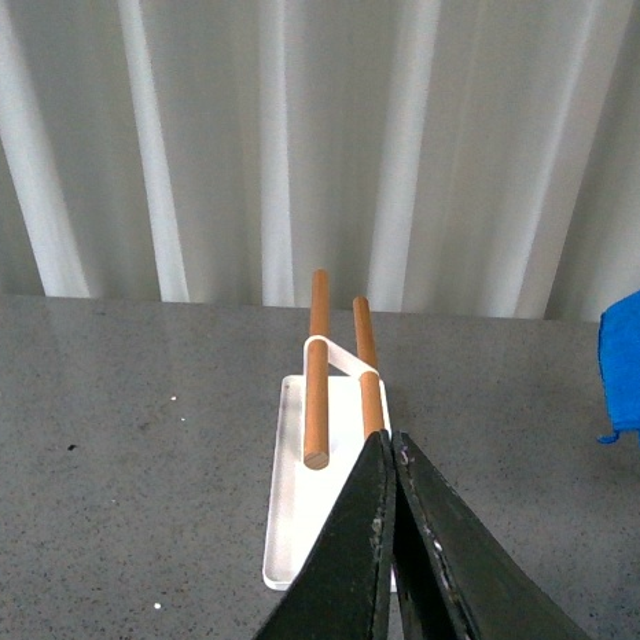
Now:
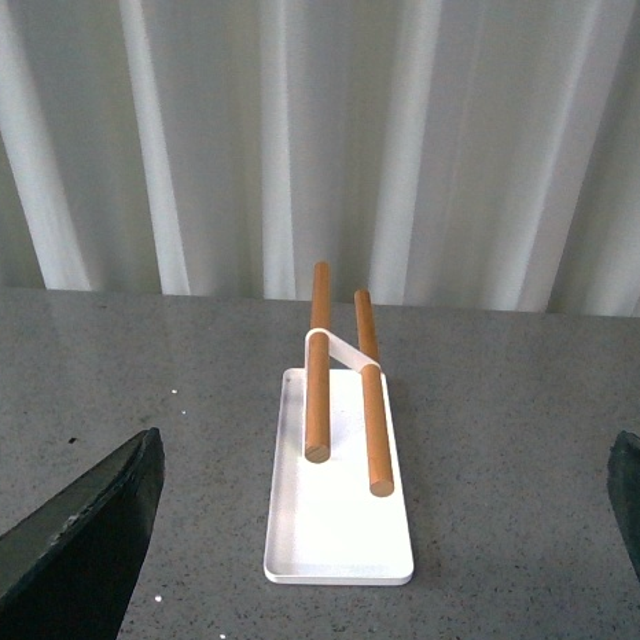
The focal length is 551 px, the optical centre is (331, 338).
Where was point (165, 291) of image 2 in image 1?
[164, 298]
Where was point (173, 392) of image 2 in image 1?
[173, 399]
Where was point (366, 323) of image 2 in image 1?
[364, 330]
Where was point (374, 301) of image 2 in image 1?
[372, 308]
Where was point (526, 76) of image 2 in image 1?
[523, 84]
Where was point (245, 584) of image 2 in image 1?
[244, 591]
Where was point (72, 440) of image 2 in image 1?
[71, 447]
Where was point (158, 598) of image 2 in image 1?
[157, 605]
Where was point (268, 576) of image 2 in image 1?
[267, 582]
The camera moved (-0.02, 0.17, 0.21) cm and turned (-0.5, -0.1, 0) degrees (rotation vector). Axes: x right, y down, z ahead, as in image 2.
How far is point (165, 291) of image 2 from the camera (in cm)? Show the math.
In image 1: (164, 298)
Lens distortion: small
Without the rotation = (164, 298) rotated by (0.5, 0.1, 0) degrees = (165, 293)
Shift in y = 293 - 291 = 2 px, too small to triangulate
Depth ≈ 75.9 cm
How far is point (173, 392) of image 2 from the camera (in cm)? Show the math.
In image 1: (173, 399)
Lens distortion: small
Without the rotation = (173, 399) rotated by (0.5, 0.1, 0) degrees = (174, 394)
Shift in y = 394 - 392 = 2 px, too small to triangulate
Depth ≈ 56.3 cm
